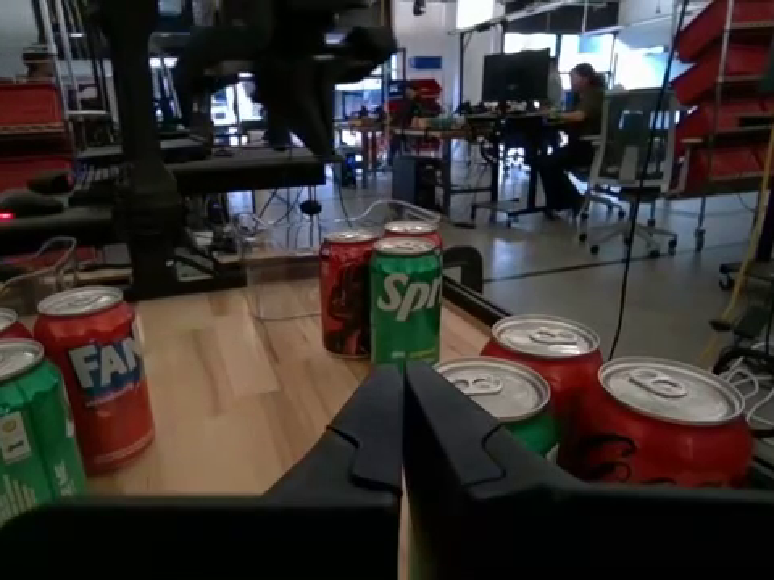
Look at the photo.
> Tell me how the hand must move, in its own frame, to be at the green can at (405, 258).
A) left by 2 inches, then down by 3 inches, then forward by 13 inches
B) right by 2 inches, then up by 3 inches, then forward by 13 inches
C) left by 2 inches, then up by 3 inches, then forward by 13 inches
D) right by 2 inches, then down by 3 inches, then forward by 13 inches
D
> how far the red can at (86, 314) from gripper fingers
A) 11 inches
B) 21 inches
A
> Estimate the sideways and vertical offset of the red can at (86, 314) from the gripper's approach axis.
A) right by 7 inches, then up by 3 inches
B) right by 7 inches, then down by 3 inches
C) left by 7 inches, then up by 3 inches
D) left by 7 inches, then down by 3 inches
D
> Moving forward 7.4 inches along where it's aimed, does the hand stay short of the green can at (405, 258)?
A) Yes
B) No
A
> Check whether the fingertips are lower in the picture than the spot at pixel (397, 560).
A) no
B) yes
A
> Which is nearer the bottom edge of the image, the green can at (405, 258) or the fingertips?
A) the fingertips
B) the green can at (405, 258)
A
